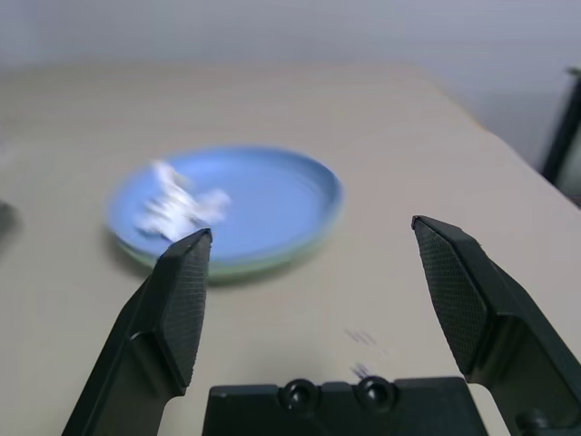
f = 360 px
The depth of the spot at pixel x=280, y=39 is 38 inches.
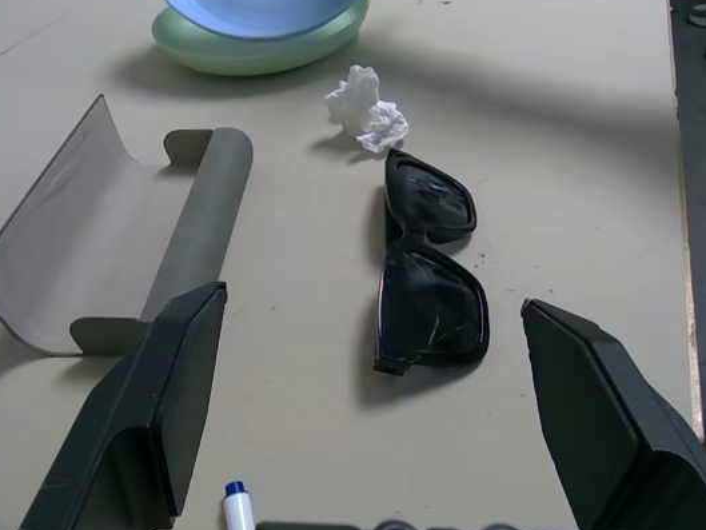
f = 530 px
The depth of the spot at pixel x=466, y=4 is 20 inches.
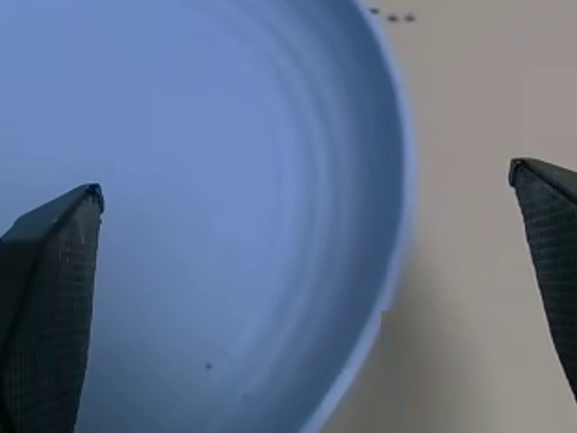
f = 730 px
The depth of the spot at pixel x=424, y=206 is 7 inches.
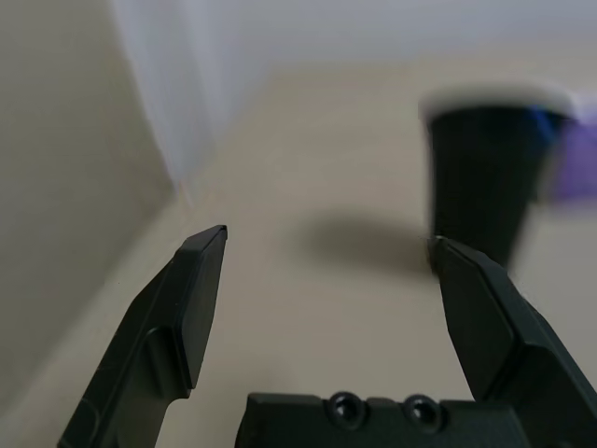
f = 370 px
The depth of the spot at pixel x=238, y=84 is 40 inches.
